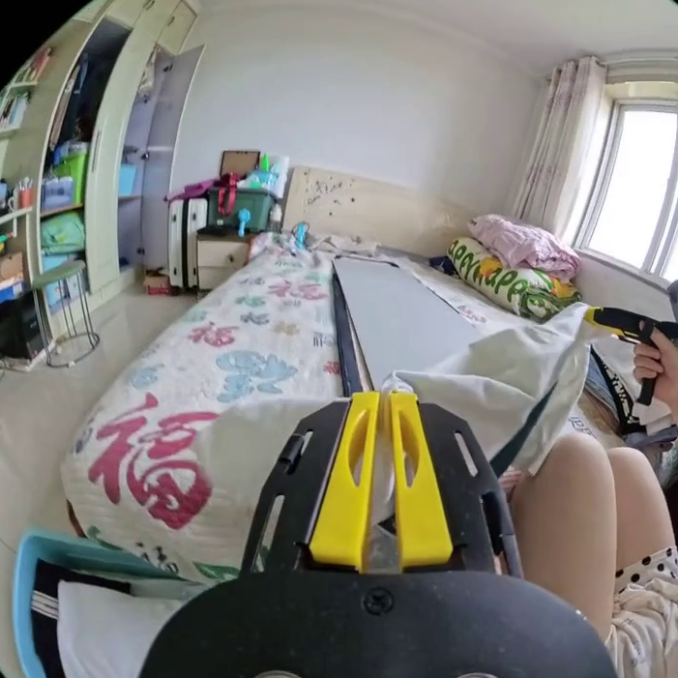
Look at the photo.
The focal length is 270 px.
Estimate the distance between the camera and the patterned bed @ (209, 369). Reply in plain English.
From the lens, the patterned bed @ (209, 369) is about 2.6 feet away.
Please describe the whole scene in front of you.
A bed with a patterned cover fills the middle of a bright room, with a long flat grey board and some white fabric lying on it. Cupboards and shelves full of belongings stand on the left, and a curtained window is on the right. A person with bare legs sits at the right, holding a black and yellow handle.
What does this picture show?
It shows a bedroom seen from behind a black and yellow gripper, with a large bed, open cupboards and a person sitting at the right.
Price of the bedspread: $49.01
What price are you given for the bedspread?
$49.01
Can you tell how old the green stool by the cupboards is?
No, I can't tell its age from a photo.
